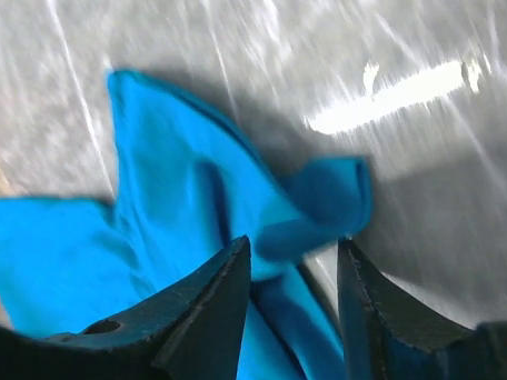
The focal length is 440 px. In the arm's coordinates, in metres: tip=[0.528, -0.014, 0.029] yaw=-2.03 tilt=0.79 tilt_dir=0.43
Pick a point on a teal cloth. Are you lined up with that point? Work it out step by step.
Teal cloth: at (68, 262)
Where the gripper would land if lowered vertically: (292, 247)
Offset right in the image: about -0.220 m
Offset up in the image: about -0.095 m
Image right, in the arm's axes = (cos(yaw), sin(yaw)) = (cos(-2.03), sin(-2.03)) = (-0.443, -0.896)
Image up, in the arm's axes = (-sin(yaw), cos(yaw)) = (0.896, -0.443)
Move = offset right * image right + offset up * image up = -0.220 * (-0.443, -0.896) + (-0.095) * (0.896, -0.443) = (0.012, 0.239) m
New position = tip + move = (0.528, -0.014) + (0.012, 0.239) = (0.540, 0.225) m
Length of the move = sqrt(0.012^2 + 0.239^2) = 0.239 m
Lined up (within 0.02 m)? 0.239 >= 0.02, so no
